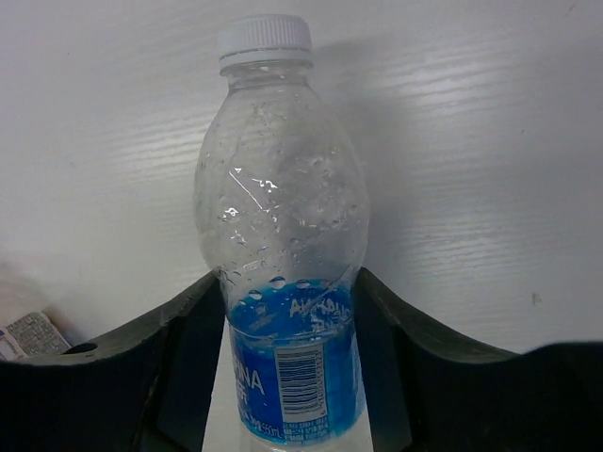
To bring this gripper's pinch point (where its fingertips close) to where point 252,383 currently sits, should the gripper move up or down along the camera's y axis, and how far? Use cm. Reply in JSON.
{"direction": "down", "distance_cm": 3.4}

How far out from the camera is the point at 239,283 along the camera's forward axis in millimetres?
120

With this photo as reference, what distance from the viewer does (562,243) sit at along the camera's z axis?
170mm

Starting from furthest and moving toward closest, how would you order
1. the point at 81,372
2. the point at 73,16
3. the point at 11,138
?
the point at 11,138 > the point at 73,16 > the point at 81,372

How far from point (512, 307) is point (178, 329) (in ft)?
0.535

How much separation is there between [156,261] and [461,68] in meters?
0.181

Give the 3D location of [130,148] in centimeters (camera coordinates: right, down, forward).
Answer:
(-9.0, -4.2, 19.4)

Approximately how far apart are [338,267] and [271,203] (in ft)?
0.103

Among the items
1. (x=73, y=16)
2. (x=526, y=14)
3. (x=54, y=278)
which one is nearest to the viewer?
(x=526, y=14)

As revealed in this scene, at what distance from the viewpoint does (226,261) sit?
0.121 m

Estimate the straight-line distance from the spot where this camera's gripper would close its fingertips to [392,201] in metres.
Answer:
0.064

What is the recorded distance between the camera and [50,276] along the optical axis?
22.6cm

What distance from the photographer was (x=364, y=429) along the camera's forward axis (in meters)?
0.210

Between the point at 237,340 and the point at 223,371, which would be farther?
the point at 223,371

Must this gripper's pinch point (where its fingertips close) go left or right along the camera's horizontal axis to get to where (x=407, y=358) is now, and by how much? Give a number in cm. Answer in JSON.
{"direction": "right", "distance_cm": 2.5}

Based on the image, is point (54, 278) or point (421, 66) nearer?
point (421, 66)

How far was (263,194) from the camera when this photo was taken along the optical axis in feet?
0.379

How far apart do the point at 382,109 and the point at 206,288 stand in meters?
0.110

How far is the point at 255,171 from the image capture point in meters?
0.116

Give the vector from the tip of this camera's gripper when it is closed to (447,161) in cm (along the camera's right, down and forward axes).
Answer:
(7.0, -5.0, 1.9)

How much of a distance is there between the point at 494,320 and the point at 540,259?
0.037 metres

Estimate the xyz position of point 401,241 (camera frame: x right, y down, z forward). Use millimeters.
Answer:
(48, 6, 183)

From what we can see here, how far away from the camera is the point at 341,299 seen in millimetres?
126

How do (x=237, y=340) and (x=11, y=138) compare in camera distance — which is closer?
(x=237, y=340)

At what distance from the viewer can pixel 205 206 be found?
0.125 meters

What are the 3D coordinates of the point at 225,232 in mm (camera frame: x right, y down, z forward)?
(-25, 1, 119)

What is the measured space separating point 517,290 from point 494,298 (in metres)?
0.011
